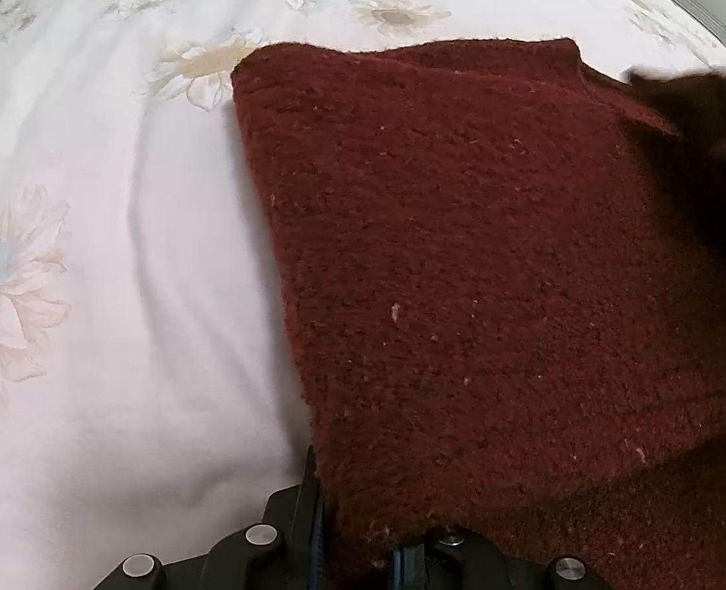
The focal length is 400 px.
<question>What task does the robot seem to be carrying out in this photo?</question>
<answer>Folding or moving fabric</answer>
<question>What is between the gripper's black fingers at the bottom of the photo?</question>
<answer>A dark red fuzzy cloth</answer>
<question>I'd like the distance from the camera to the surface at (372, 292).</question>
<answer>9.5 centimetres</answer>
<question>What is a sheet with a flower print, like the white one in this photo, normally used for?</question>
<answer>Covering a bed</answer>
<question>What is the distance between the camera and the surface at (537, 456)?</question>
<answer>8.0 centimetres</answer>
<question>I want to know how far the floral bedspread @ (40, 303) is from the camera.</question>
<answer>10.8 centimetres</answer>
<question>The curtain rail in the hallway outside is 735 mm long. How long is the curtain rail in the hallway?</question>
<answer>735 mm</answer>
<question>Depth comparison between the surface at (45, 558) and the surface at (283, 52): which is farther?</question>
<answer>the surface at (283, 52)</answer>
